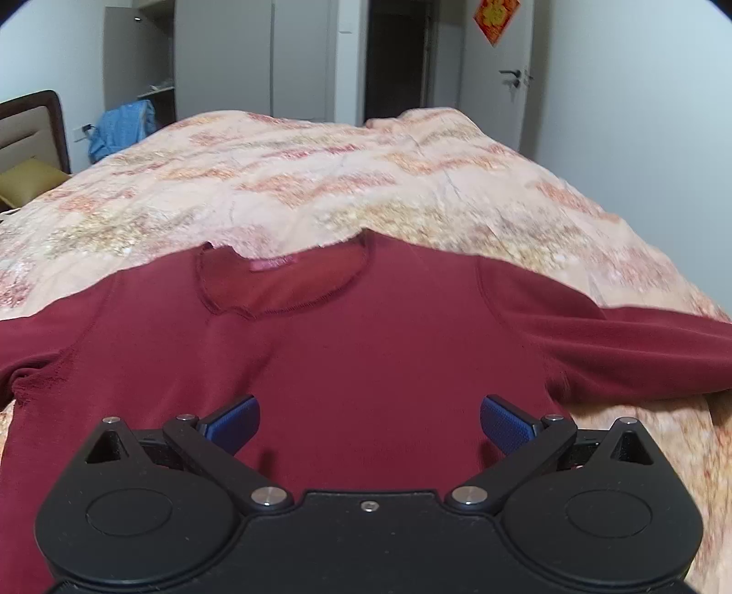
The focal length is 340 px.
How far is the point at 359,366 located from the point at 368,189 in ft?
1.258

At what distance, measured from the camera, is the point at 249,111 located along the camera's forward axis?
2264 millimetres

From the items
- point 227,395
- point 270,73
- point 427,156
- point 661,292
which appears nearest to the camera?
point 227,395

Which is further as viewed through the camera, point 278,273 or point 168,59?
point 168,59

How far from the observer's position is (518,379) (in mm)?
194

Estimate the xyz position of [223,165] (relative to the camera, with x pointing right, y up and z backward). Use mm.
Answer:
(-356, 362, -728)

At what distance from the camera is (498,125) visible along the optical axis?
1957 millimetres

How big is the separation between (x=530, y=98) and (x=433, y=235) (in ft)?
8.221

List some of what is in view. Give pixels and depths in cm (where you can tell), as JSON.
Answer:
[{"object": "blue garment", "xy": [121, 128], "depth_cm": 172.5}, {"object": "headboard", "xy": [32, 128]}, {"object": "patterned bed cover", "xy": [320, 183], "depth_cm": 56.2}, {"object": "white door", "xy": [499, 73], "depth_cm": 176.9}, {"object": "open doorway", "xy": [398, 60], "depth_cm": 336.0}, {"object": "wardrobe", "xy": [220, 60], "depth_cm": 196.0}]

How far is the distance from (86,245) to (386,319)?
0.458 metres

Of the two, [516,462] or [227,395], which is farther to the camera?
[227,395]

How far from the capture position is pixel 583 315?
0.808 ft

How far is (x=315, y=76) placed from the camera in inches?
85.93

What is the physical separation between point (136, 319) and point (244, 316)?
0.339 ft

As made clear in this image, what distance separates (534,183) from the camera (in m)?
0.575

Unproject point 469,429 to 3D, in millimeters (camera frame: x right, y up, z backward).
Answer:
(53, -62, -172)

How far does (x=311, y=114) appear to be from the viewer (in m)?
2.363

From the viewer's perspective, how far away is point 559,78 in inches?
64.32
